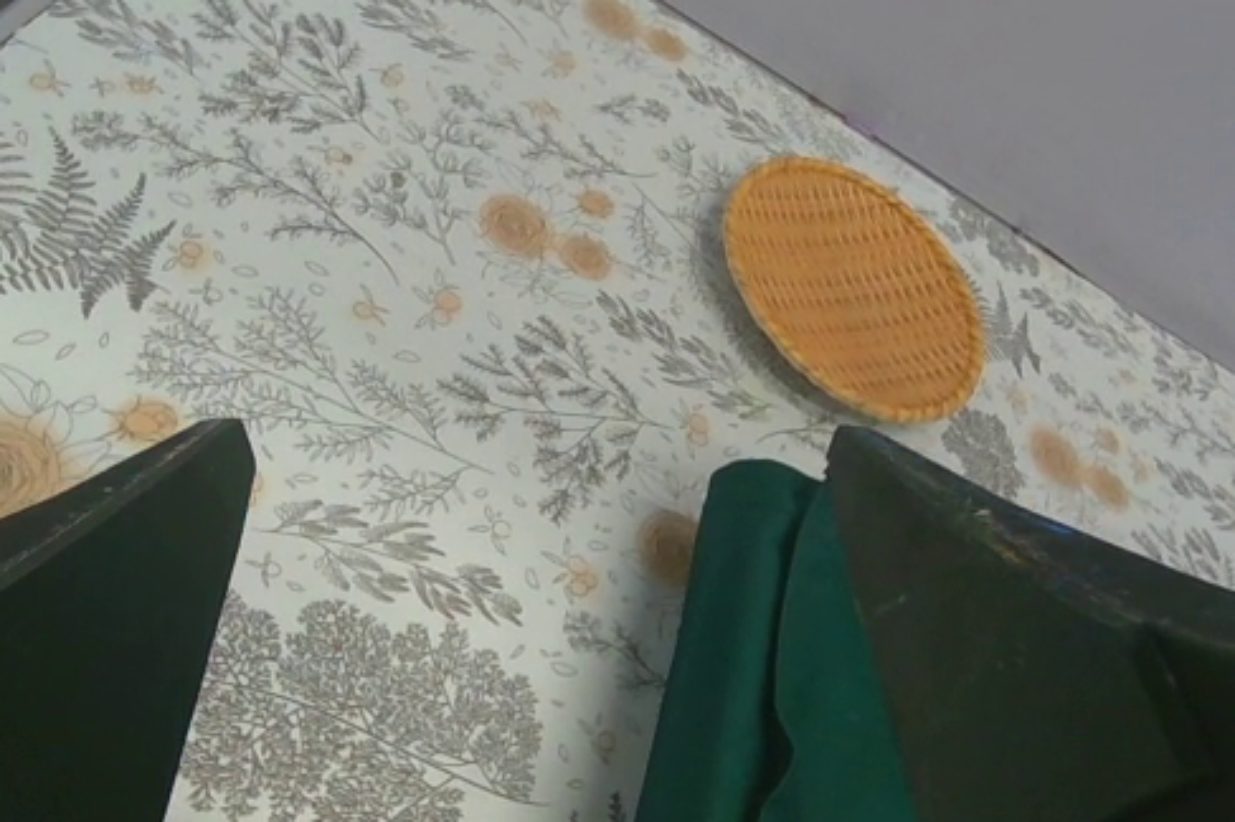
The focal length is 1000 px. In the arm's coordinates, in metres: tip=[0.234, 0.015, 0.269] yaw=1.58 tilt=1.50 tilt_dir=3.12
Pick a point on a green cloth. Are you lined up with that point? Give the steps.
Green cloth: at (777, 813)
Where the gripper would land if it went straight down: (228, 767)
Offset right in the picture ≈ 0.168 m
Offset up in the picture ≈ -0.012 m
Picture right, in the arm's axes = (cos(yaw), sin(yaw)) = (cos(1.58), sin(1.58)) = (-0.009, 1.000)
Picture up, in the arm's axes = (-sin(yaw), cos(yaw)) = (-1.000, -0.009)
Move = offset right × picture right + offset up × picture up = 0.168 × (-0.009, 1.000) + (-0.012) × (-1.000, -0.009) = (0.010, 0.168) m
Target = tip + move = (0.234, 0.015) + (0.010, 0.168) = (0.244, 0.183) m
Distance to move = √(0.010² + 0.168²) = 0.168 m
Lined up (within 0.02 m)? 0.168 ≥ 0.02, so no
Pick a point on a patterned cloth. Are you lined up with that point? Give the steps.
Patterned cloth: at (353, 173)
Where the gripper would land if it went straight down: (228, 767)
Offset right in the picture ≈ 0.008 m
Offset up in the picture ≈ 0.272 m
Picture right, in the arm's axes = (cos(yaw), sin(yaw)) = (cos(1.58), sin(1.58)) = (-0.009, 1.000)
Picture up, in the arm's axes = (-sin(yaw), cos(yaw)) = (-1.000, -0.009)
Move = offset right × picture right + offset up × picture up = 0.008 × (-0.009, 1.000) + 0.272 × (-1.000, -0.009) = (-0.272, 0.006) m
Target = tip + move = (0.234, 0.015) + (-0.272, 0.006) = (-0.038, 0.021) m
Distance to move = √((-0.272)² + 0.006²) = 0.272 m
Lined up (within 0.02 m)? 0.272 ≥ 0.02, so no
